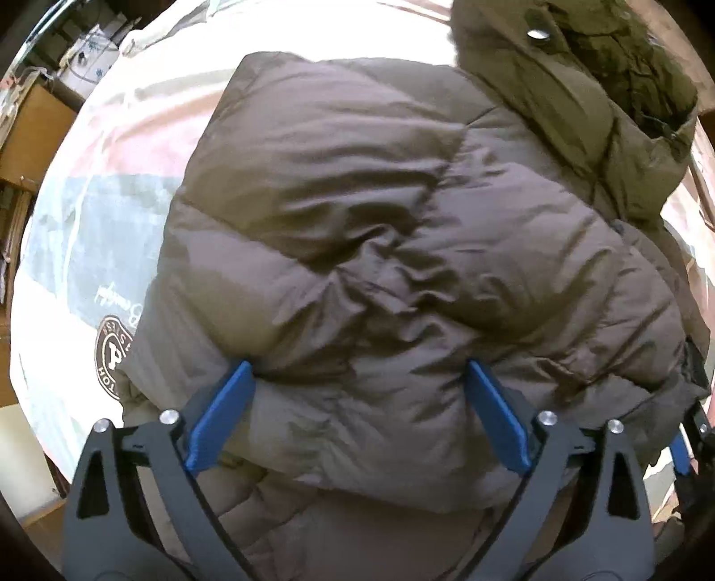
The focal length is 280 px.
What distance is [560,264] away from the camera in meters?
0.091

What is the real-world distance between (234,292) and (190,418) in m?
0.049

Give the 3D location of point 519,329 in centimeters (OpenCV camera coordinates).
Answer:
(6.8, 1.8, 9.9)

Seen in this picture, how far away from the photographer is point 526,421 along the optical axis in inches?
2.63

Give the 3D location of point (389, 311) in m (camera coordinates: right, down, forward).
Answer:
(0.012, 0.009, 0.099)

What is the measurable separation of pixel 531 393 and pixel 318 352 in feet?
0.301

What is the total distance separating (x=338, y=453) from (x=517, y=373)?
0.083m

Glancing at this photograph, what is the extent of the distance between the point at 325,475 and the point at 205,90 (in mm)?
339

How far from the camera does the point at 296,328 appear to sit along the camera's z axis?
0.101 m

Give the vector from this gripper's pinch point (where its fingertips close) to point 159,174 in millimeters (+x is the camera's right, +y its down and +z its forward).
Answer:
(-188, -142, 65)

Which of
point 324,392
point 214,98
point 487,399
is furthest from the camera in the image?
point 214,98

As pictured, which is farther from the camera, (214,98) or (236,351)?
(214,98)

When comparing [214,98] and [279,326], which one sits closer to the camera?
[279,326]

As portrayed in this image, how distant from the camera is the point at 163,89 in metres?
0.202

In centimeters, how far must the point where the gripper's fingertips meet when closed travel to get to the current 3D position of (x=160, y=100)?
34.7

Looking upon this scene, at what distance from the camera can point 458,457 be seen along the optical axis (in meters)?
0.094

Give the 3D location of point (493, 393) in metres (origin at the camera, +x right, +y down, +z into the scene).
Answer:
(0.046, 0.037, 0.081)

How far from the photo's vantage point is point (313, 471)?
99 millimetres

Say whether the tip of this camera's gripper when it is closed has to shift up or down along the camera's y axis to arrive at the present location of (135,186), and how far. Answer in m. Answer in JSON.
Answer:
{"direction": "up", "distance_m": 0.135}

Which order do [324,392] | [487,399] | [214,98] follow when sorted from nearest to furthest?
[487,399]
[324,392]
[214,98]

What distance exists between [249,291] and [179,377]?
56mm

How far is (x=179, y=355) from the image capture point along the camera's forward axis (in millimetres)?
101

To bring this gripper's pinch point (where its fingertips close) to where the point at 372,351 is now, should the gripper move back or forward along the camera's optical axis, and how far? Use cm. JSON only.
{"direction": "back", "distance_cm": 2.6}

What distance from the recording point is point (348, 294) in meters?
0.101

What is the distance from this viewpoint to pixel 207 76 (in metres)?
0.202

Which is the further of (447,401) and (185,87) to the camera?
(185,87)

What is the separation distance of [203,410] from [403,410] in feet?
0.233
